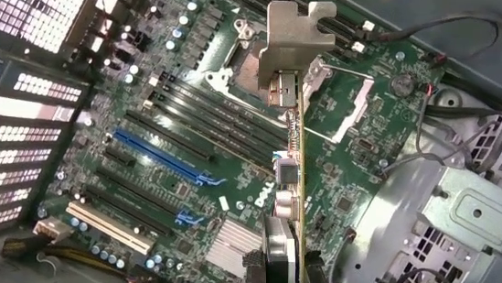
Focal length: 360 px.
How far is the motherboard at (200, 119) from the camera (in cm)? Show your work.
True size ~ 28.4 cm
Endpoints: (101, 70), (369, 204)
Size in the image = sqrt((369 - 101)**2 + (204 - 70)**2) = 300 px
Depth = focal length * true size / size in the image = 360 * 28.4 / 300 = 34.1 cm
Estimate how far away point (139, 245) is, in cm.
33.4
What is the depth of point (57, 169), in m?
0.344
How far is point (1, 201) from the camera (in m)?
0.298
